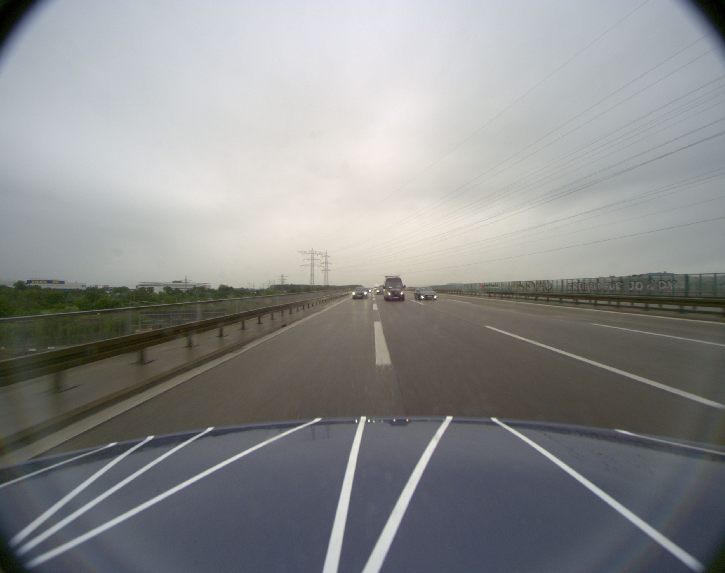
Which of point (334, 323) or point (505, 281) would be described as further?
point (505, 281)

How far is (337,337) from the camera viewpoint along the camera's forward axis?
853cm

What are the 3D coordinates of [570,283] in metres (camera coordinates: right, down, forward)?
(34.31, -0.96, 42.34)

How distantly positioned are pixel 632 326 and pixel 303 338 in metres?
11.4

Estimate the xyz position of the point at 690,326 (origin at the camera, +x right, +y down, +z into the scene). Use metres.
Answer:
(11.07, 1.26, 8.63)

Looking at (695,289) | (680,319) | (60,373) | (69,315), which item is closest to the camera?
(60,373)

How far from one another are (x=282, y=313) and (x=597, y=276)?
4541 centimetres

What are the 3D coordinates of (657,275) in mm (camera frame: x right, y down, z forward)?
(33991, -1622, 29475)

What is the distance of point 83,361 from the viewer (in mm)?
3740

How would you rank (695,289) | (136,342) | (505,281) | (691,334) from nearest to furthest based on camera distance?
(136,342)
(691,334)
(695,289)
(505,281)

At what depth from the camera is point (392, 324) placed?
426 inches

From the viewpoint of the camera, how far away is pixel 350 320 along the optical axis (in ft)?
41.4

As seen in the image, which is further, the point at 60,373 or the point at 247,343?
the point at 247,343

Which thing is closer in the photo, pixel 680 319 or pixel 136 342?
pixel 136 342

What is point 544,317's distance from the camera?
38.0 feet

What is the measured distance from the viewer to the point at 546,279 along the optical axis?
1900 inches

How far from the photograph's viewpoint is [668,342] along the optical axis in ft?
21.4

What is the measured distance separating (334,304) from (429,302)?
8523 millimetres

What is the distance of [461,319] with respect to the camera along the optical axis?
1147 centimetres

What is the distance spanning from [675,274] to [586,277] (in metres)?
11.7

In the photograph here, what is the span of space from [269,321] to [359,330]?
4735 millimetres

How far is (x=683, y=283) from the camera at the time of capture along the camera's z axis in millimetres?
26870

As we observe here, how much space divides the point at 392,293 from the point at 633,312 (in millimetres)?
18598
